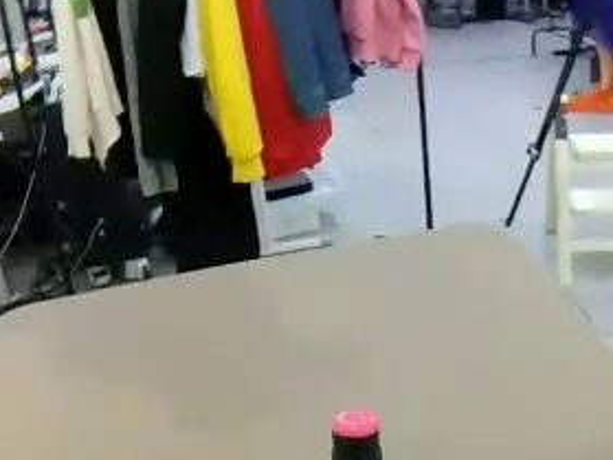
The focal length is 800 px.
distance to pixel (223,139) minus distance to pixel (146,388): 1.21 m
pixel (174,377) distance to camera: 0.70 m
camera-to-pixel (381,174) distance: 3.77 m
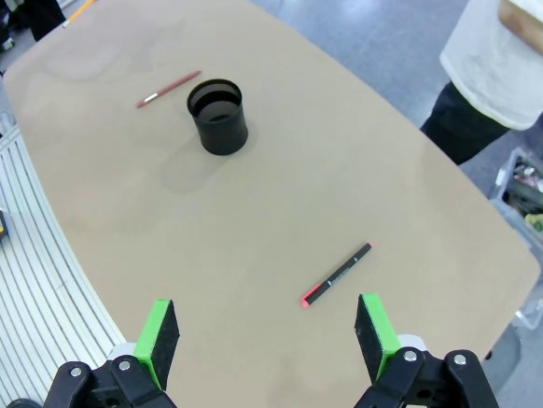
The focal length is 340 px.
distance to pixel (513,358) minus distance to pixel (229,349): 0.73 m
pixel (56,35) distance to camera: 0.71 m
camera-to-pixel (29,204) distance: 0.68 m
